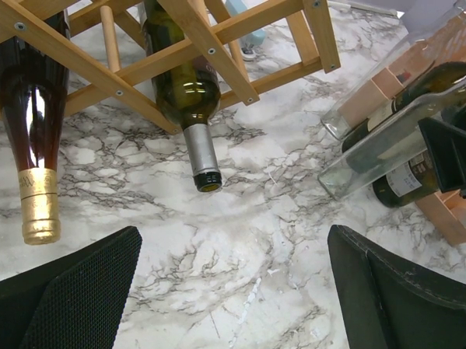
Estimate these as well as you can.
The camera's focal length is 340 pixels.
hand right of the wine rack at (9, 19)?
Options: Yes | No
Answer:
Yes
in the photo, does the wine rack at (9, 19) have to go down or up to get to the dark bottle at (27, 75)?
Options: up | down
Answer:
down
Name the horizontal side of the gripper, as seen in the picture, where the dark bottle at (27, 75) is.
Options: right | left
Answer:
left
